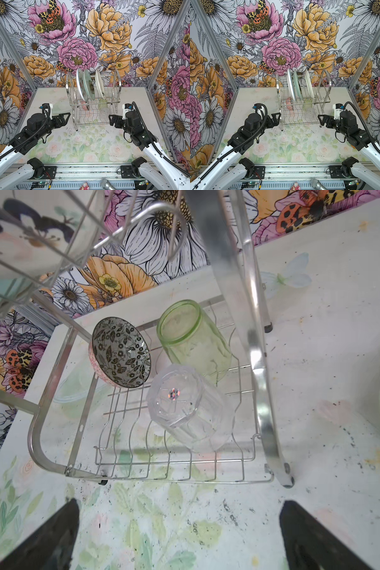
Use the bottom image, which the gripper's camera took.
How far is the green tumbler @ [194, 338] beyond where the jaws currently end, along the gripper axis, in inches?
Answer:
It's 7.4 inches.
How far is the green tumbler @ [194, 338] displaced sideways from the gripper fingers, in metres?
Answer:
I'd say 0.021 metres to the right.
